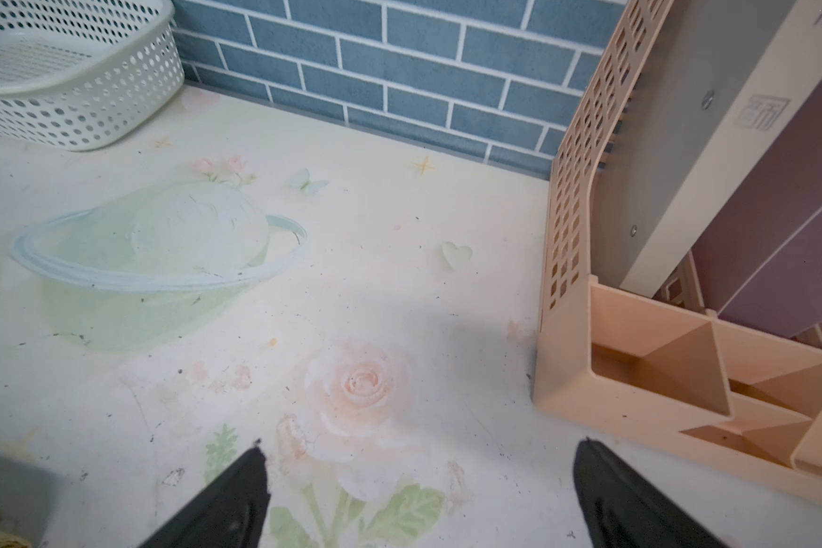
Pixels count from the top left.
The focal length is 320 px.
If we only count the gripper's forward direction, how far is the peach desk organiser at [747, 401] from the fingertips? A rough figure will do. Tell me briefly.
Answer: Roughly 0.10 meters.
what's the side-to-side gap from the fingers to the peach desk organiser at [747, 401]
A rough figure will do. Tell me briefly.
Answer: For the peach desk organiser at [747, 401]: 0.23 meters right.
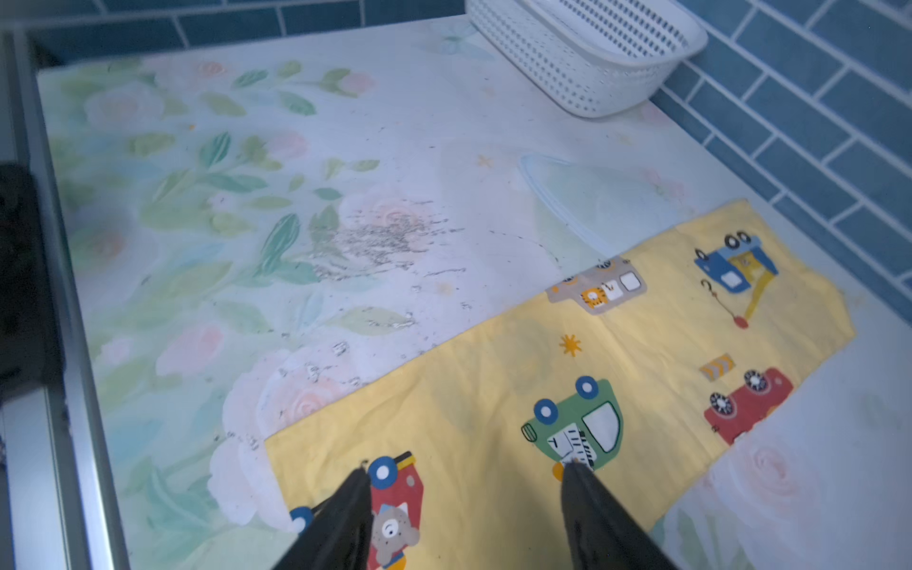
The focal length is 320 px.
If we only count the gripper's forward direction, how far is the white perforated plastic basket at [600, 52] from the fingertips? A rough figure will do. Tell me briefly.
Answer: Roughly 0.39 meters.
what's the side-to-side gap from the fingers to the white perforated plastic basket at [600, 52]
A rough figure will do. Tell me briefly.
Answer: For the white perforated plastic basket at [600, 52]: 0.16 meters right.
